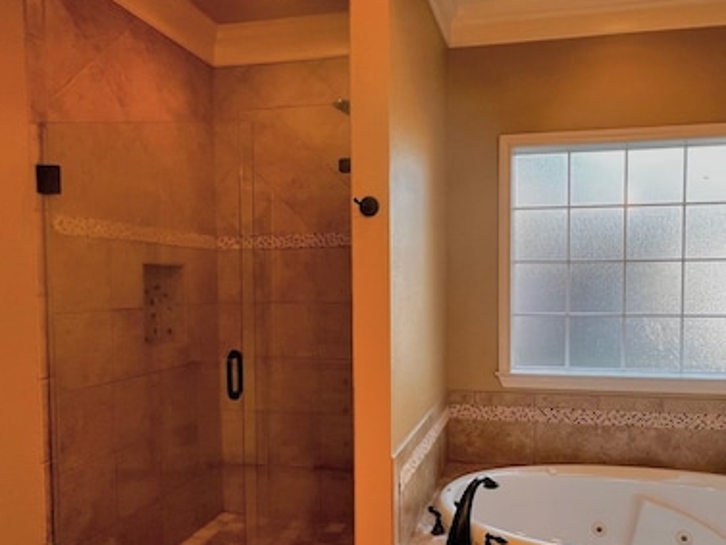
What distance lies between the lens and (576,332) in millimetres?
2637

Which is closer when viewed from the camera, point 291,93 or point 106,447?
point 106,447

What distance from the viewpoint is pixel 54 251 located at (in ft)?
7.16

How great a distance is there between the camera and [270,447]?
255 cm

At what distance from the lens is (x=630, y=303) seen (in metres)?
2.57

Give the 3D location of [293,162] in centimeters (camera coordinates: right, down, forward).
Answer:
(-29, -47, 254)

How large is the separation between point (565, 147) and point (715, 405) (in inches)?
54.0

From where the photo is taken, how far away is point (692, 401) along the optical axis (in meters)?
2.38

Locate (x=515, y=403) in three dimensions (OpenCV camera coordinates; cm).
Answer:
(75, 64, 261)

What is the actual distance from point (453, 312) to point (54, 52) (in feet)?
6.29

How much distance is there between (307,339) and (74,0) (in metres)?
1.59

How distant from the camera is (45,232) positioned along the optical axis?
7.02ft

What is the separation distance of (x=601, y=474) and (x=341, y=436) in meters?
1.17

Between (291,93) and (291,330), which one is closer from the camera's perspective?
(291,330)

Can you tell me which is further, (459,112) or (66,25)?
(459,112)

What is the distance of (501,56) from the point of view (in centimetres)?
266

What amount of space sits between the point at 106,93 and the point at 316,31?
3.38 ft

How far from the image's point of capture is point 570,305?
8.69 feet

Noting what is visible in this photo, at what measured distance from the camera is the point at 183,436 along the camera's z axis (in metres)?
2.83

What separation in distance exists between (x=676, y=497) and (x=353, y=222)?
5.93ft

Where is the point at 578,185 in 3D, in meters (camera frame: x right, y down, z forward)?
(1.06, -0.41, 2.65)
